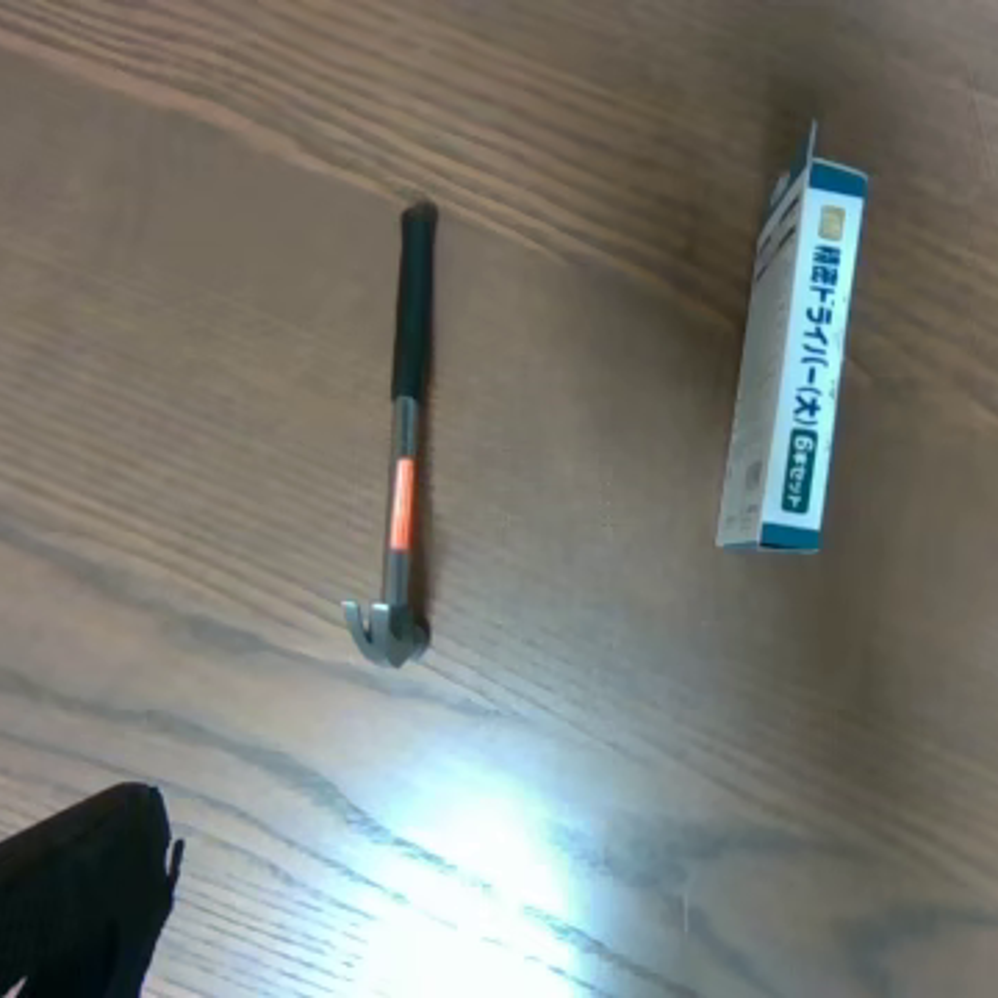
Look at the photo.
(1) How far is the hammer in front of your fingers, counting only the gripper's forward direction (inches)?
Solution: About 7.8 inches.
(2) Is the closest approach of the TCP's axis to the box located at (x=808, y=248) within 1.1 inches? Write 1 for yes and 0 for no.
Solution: 0
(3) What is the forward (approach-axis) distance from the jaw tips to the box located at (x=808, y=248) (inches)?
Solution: About 9.5 inches.
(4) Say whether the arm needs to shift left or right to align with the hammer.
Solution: Left.
